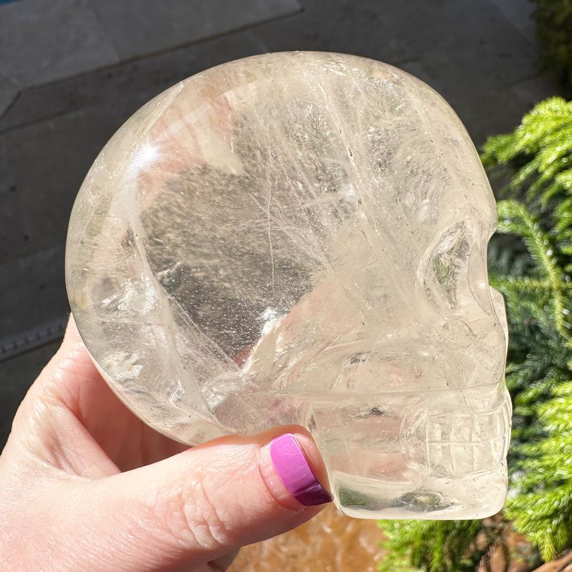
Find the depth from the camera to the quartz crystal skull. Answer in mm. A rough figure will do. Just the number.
168
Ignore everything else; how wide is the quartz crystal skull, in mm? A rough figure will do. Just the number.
78
